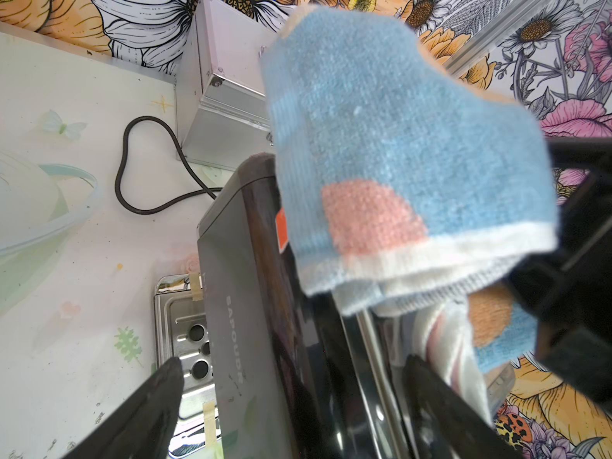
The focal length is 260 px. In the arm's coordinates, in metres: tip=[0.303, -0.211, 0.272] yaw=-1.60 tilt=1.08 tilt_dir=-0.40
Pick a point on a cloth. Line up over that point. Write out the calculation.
Cloth: at (416, 217)
Going straight down, the gripper lands at: (280, 373)
Error right in the image ≈ 0.005 m
Error up in the image ≈ 0.037 m
Image right, in the arm's axes = (cos(yaw), sin(yaw)) = (cos(-1.60), sin(-1.60)) = (-0.029, -1.000)
Image up, in the arm's axes = (-sin(yaw), cos(yaw)) = (1.000, -0.029)
Move = error right · image right + error up · image up = 0.005 · (-0.029, -1.000) + 0.037 · (1.000, -0.029) = (0.037, -0.006) m
New position = tip + move = (0.303, -0.211) + (0.037, -0.006) = (0.340, -0.217) m
Distance to move = √(0.037² + (-0.006)²) = 0.037 m
Already lined up (within 0.02 m)? 0.037 ≥ 0.02, so no
